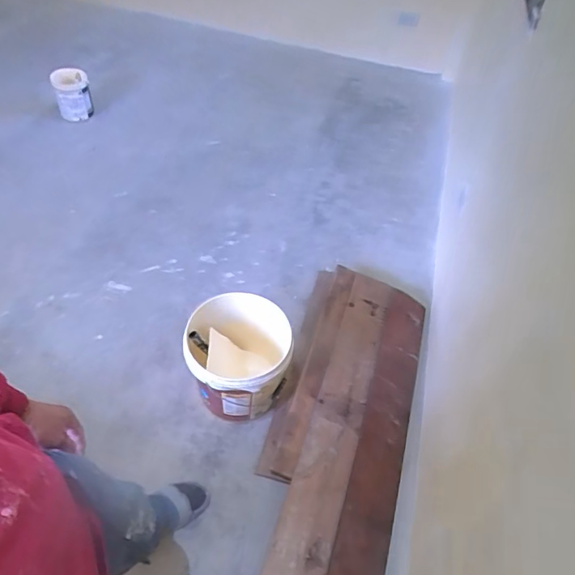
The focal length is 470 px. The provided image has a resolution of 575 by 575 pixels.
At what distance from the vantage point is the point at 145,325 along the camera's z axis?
65.53 inches

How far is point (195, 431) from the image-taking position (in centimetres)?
143.4

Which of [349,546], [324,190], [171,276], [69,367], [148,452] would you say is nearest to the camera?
[349,546]

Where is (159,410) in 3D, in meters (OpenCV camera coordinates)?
(-0.400, 0.383, 1.456)

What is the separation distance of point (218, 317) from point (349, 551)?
28.84 inches

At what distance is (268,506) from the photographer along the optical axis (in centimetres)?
128.5

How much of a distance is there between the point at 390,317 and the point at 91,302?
1111 millimetres

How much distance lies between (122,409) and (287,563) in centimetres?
67.5

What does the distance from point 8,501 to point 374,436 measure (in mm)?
1258

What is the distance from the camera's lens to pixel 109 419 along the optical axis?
1448 mm

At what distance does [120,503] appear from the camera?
686 millimetres

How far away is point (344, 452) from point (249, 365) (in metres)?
0.425

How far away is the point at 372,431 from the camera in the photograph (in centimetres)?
142.9

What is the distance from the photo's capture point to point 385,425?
1.449 metres

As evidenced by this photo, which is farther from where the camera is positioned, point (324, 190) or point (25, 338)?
point (324, 190)

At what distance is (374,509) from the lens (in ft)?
4.133

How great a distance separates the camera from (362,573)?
1.185 m

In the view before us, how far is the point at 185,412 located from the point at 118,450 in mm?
216

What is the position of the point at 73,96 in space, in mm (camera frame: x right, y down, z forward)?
(-1049, -934, 2287)

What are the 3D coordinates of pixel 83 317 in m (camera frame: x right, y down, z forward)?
(-0.731, 0.106, 1.677)

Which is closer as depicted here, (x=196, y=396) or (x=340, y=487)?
(x=340, y=487)

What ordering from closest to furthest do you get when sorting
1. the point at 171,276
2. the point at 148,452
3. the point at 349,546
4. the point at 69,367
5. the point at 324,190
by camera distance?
the point at 349,546
the point at 148,452
the point at 69,367
the point at 171,276
the point at 324,190

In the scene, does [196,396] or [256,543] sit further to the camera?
[196,396]
